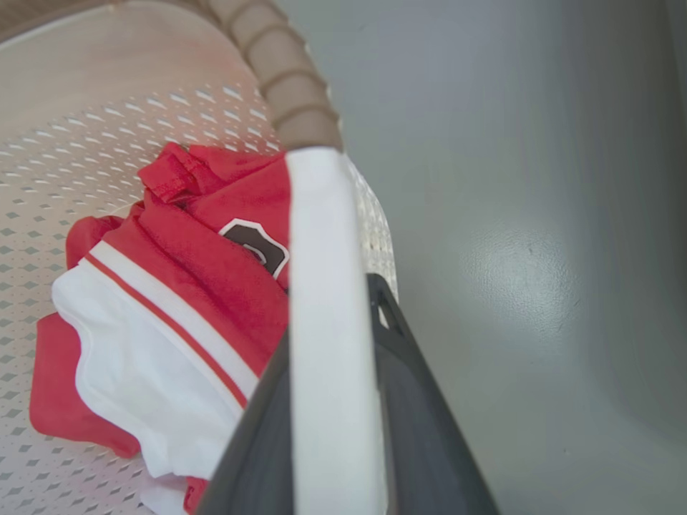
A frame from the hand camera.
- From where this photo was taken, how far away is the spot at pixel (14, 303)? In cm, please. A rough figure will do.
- Around 20 centimeters.
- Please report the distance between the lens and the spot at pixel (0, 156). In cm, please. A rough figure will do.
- Around 17 centimeters.
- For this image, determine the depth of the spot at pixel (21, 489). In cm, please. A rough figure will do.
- Around 18 centimeters.
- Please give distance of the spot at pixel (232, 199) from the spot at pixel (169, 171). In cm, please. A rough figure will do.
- Around 4 centimeters.
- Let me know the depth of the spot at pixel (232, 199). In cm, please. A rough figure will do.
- Around 17 centimeters.
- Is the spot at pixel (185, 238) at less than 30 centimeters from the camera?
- Yes.
